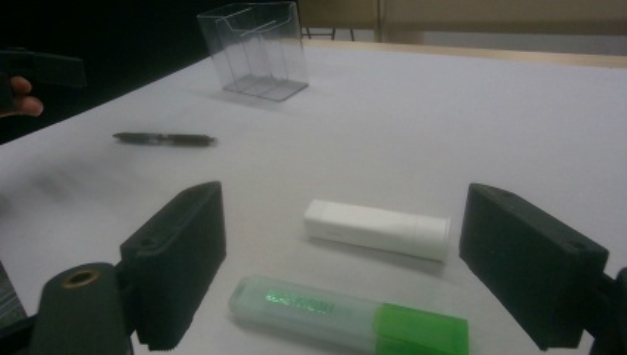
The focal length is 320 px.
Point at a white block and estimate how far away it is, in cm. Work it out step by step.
Location: (376, 228)
Endpoints: (303, 219), (448, 240)
Size in pixels = sqrt((448 - 303)^2 + (240 - 219)^2) = 147 px
True size: about 8.8 cm
Depth = focal length * true size / size in pixels = 320 * 8.8 / 147 = 19.2 cm
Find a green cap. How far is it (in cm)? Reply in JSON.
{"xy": [422, 330], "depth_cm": 14.6}
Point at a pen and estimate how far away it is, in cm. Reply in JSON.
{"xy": [164, 138], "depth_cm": 36.5}
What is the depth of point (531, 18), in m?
1.399
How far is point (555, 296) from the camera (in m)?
0.064
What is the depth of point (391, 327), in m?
0.149
